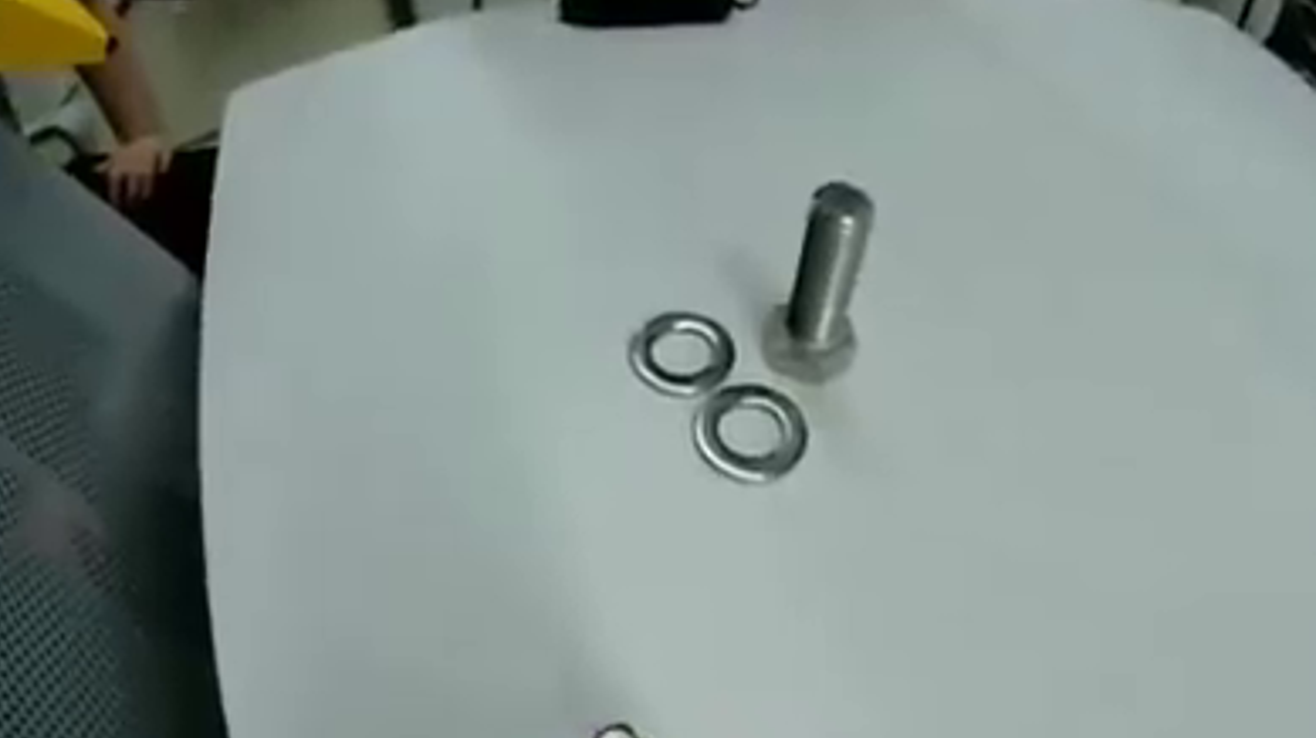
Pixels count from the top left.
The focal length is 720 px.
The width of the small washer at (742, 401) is 0.037 m.
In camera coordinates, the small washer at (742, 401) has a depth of 0.236 m.
